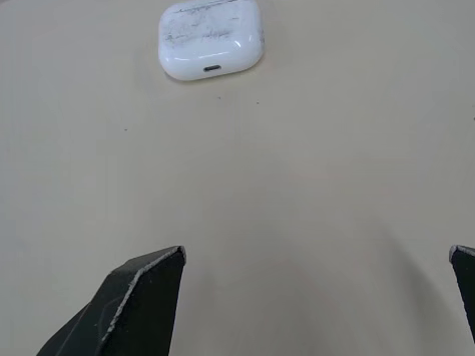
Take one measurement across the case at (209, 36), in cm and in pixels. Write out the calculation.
Physical size ~ 4.9 cm
Edge pixels: (159, 42), (262, 30)
Size in the image = sqrt((262 - 159)**2 + (42 - 30)**2) = 104 px
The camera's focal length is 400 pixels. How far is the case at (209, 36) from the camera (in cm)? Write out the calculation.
Distance from the camera = focal length * physical size / size in the image = 400 * 4.9 / 104 = 18.8 cm
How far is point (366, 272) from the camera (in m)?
0.136
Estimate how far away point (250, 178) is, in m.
0.158
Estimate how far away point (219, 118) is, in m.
0.175
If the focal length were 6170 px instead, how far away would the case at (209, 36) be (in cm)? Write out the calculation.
Distance from the camera = focal length * physical size / size in the image = 6170 * 4.9 / 104 = 290.7 cm
